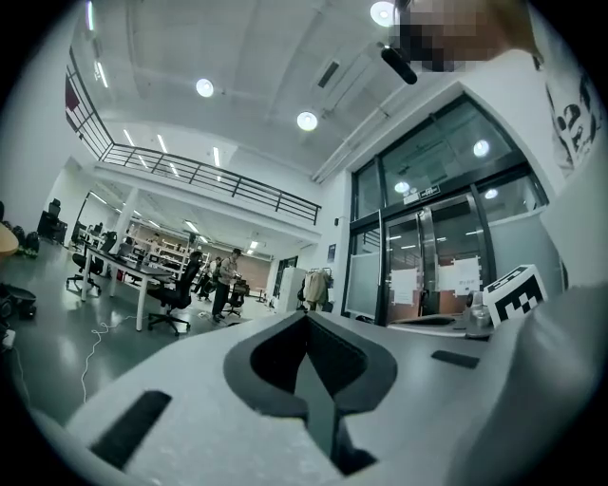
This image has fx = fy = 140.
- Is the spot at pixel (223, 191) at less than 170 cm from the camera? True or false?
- false
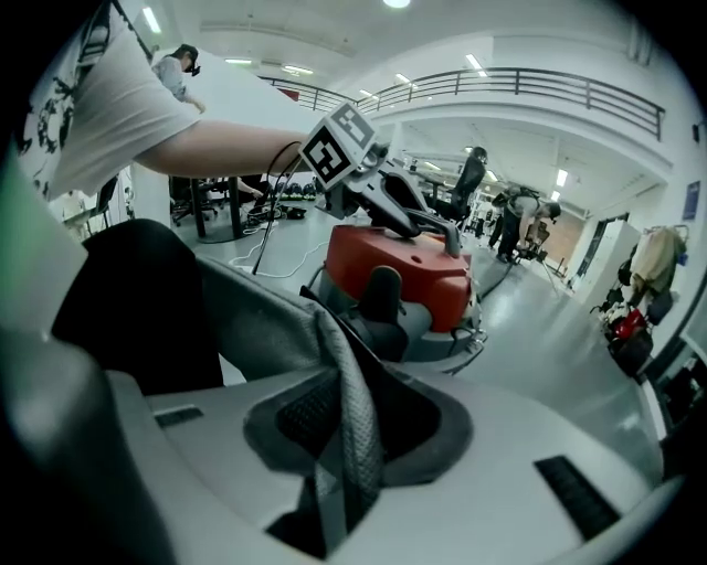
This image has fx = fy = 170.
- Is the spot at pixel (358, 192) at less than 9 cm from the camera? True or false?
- false
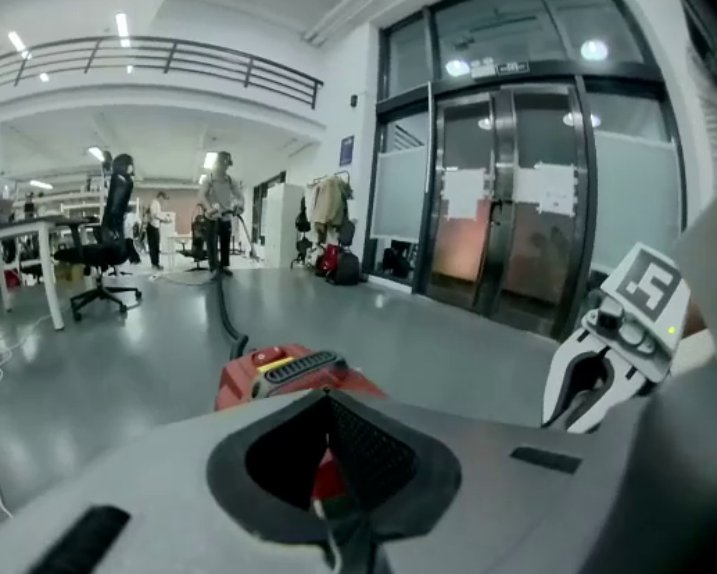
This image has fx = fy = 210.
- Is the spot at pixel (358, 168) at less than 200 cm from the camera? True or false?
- false
